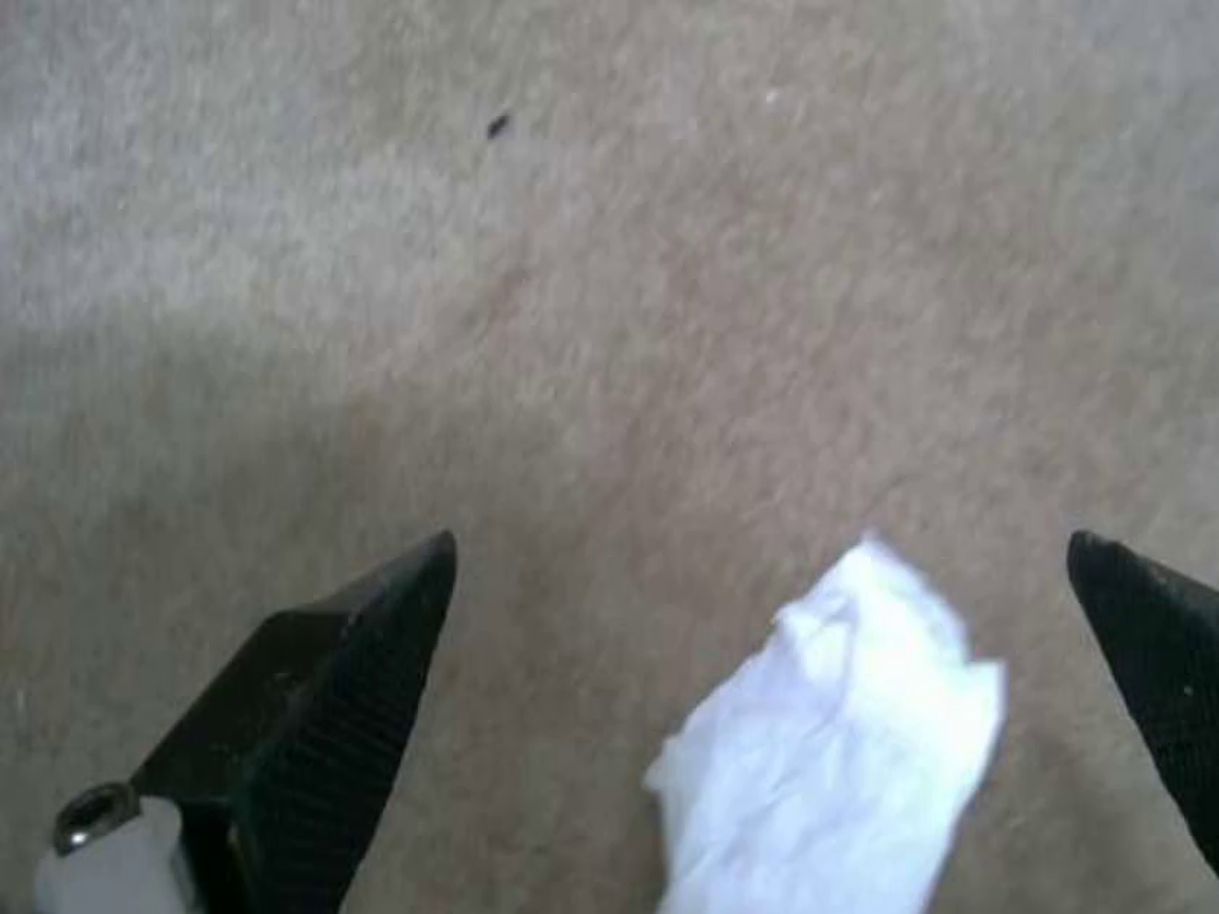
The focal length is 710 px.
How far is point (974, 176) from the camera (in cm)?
27.7
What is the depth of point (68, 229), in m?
0.270
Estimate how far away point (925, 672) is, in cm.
17.9
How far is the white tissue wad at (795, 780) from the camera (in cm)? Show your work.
True span ≈ 7.0 cm
Edge pixels: (680, 732), (950, 846)
Apparent span = √((950 − 680)² + (846 − 732)²) = 293 px
Depth = focal length × true span / apparent span = 710 × 7.0 / 293 = 17.0 cm
